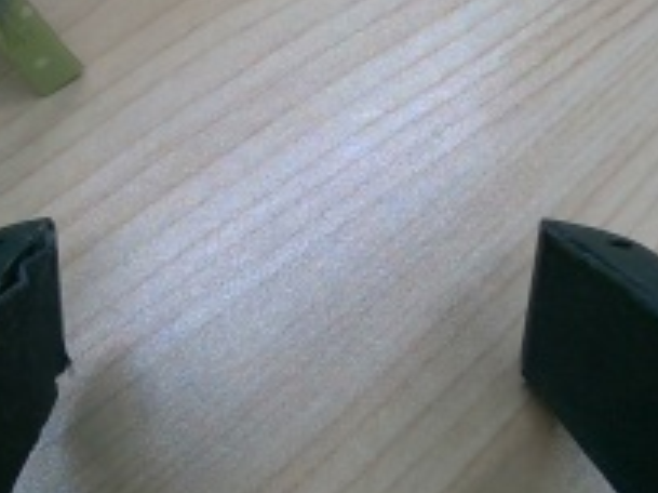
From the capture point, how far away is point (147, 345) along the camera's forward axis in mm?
109

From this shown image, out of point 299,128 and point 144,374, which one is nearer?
point 144,374

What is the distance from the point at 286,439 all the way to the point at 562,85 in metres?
0.082

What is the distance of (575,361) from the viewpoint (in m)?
0.085

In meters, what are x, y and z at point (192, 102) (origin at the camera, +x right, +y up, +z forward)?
(-0.026, 0.028, 0.133)

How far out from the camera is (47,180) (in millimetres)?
124

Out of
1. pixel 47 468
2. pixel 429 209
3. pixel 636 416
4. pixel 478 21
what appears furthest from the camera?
pixel 478 21

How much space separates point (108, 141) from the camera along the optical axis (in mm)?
128

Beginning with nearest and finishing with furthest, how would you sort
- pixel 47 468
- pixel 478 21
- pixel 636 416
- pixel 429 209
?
pixel 636 416 → pixel 47 468 → pixel 429 209 → pixel 478 21

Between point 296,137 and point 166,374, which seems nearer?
point 166,374

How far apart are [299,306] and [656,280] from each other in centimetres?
5.4

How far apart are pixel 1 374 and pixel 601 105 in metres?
0.111

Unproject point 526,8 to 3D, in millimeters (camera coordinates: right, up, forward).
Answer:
(39, 47, 145)

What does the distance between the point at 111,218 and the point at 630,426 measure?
85 mm

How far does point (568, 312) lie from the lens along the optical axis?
85 millimetres

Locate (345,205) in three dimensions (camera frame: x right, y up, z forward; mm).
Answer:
(2, 7, 123)

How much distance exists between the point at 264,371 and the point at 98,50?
0.077 metres

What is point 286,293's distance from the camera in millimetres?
115

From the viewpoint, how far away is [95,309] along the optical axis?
112mm

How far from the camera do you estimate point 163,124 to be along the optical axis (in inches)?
5.13

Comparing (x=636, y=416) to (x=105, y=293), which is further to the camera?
(x=105, y=293)

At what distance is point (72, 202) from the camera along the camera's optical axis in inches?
4.78
